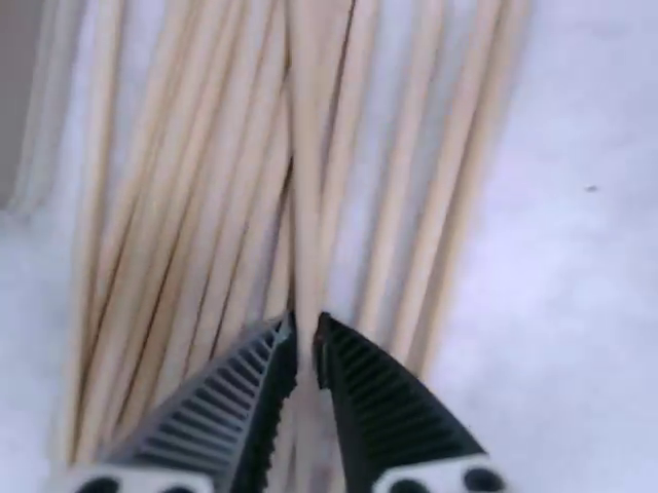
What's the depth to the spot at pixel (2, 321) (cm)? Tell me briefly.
The spot at pixel (2, 321) sits 14.0 centimetres from the camera.

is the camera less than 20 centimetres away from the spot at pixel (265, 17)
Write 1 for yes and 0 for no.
1

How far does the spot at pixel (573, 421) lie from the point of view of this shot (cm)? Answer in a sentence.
In this image, the depth of the spot at pixel (573, 421) is roughly 12.5 centimetres.

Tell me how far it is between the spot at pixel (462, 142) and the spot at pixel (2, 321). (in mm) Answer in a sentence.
Measured point to point, the spot at pixel (462, 142) and the spot at pixel (2, 321) are 141 millimetres apart.

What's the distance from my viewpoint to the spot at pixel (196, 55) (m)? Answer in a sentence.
The spot at pixel (196, 55) lies at roughly 0.110 metres from the camera.

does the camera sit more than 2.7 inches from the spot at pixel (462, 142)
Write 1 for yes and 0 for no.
1

